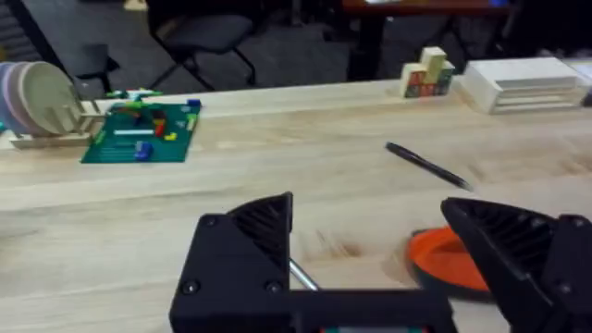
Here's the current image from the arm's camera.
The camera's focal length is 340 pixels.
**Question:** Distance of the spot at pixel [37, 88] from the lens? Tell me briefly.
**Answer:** Around 0.518 m.

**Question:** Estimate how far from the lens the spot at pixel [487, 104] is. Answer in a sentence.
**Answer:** The spot at pixel [487, 104] sits about 0.619 m away.

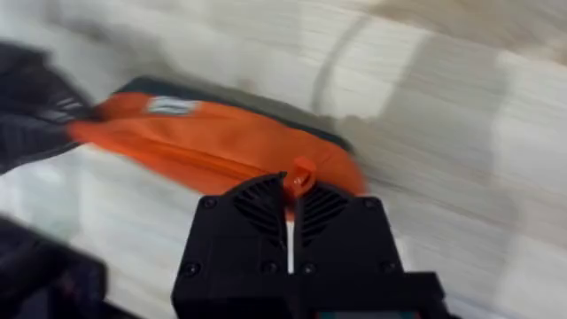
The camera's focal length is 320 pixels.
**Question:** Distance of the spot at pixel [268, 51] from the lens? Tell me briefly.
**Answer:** Around 0.288 m.

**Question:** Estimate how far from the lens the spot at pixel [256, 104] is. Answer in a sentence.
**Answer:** The spot at pixel [256, 104] sits about 0.307 m away.

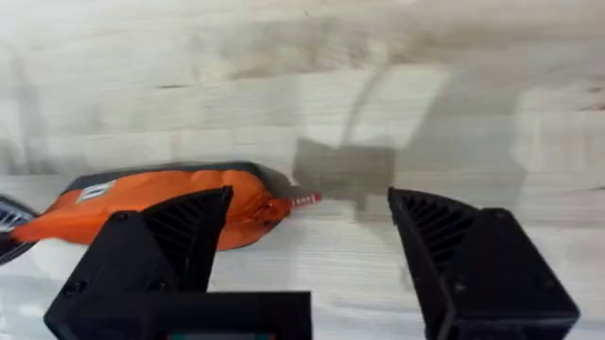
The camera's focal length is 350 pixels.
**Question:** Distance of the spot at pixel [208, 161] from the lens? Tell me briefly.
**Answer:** Around 0.353 m.

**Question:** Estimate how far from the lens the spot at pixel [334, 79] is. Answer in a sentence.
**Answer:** The spot at pixel [334, 79] sits about 0.300 m away.

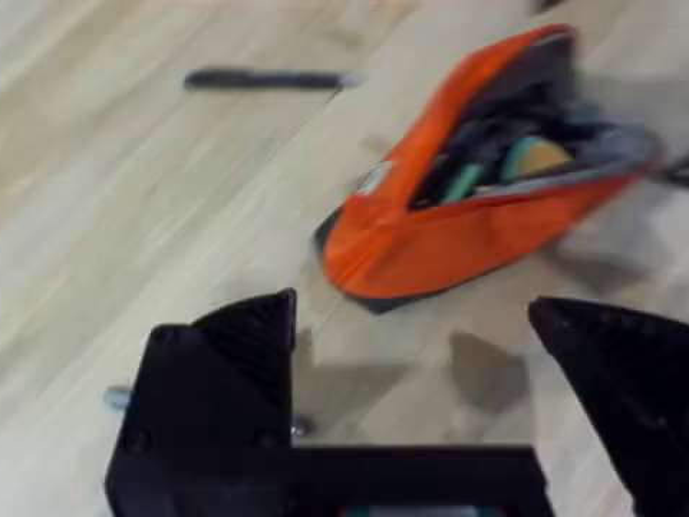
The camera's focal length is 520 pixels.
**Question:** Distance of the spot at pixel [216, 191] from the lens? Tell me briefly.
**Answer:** Around 0.405 m.

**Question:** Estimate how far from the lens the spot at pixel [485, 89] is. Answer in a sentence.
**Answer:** The spot at pixel [485, 89] sits about 0.361 m away.

